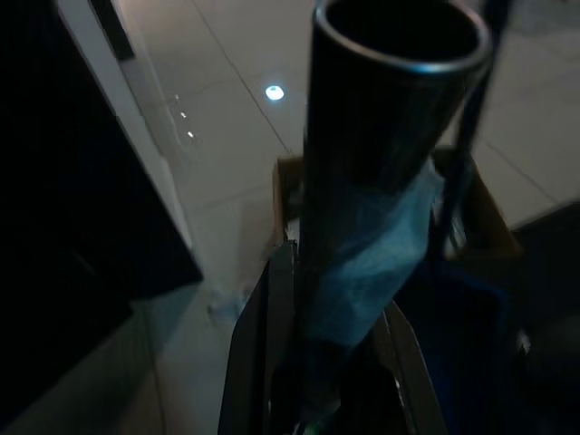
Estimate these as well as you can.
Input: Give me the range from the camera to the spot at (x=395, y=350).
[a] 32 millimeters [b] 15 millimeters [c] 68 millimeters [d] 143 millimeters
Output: [c]
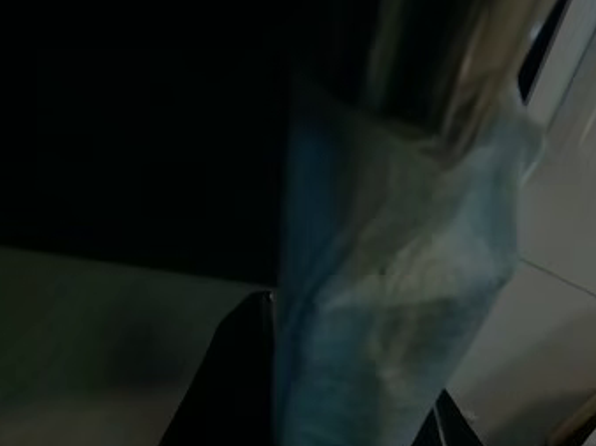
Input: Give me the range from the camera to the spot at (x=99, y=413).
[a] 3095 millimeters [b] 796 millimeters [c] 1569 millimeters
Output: [b]
